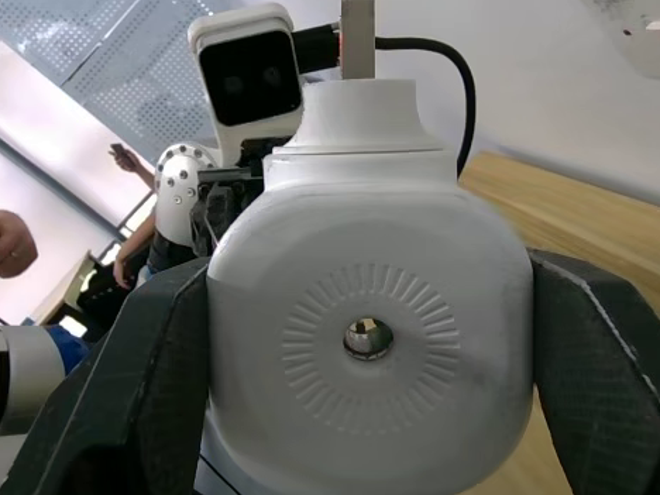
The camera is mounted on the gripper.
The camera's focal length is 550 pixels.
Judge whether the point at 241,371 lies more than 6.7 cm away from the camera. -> yes
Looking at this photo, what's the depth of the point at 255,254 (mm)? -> 91 mm
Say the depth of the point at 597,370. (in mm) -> 73 mm
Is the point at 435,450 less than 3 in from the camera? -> no
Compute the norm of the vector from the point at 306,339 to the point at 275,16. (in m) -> 0.182 m
